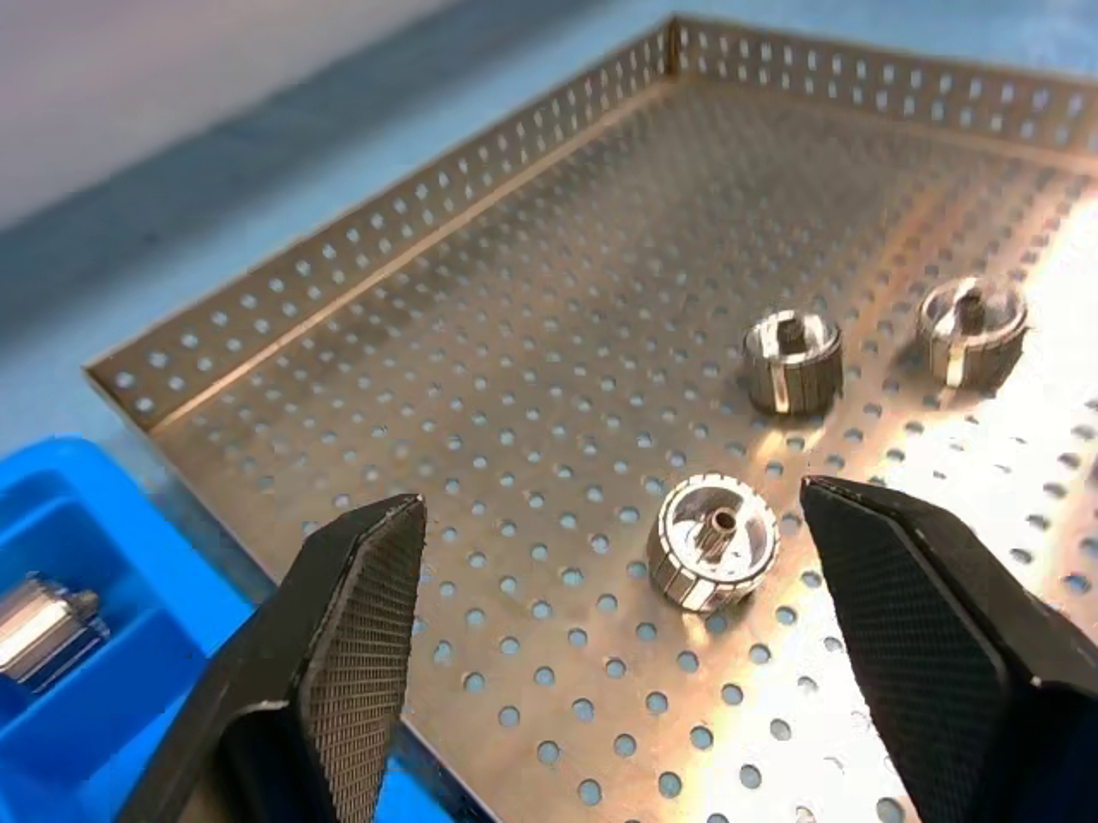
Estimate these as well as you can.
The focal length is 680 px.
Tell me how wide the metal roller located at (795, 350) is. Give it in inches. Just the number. 1.3
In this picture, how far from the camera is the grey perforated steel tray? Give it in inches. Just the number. 11.8
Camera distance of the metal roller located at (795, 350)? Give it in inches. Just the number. 10.0
